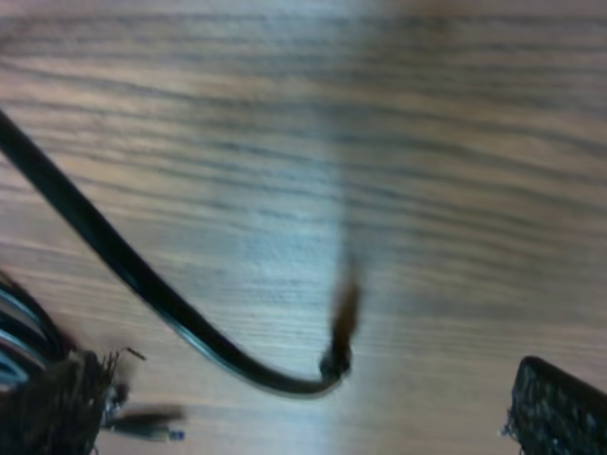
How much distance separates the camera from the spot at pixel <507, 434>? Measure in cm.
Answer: 19.4 cm.
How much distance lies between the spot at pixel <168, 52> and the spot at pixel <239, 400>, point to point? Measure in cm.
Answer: 16.4 cm.
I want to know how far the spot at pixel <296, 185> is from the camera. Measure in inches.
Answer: 5.2 in.
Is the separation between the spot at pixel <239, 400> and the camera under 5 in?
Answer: No.
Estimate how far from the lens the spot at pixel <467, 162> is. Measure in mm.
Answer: 119 mm.
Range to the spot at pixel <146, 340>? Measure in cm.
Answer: 18.9 cm.
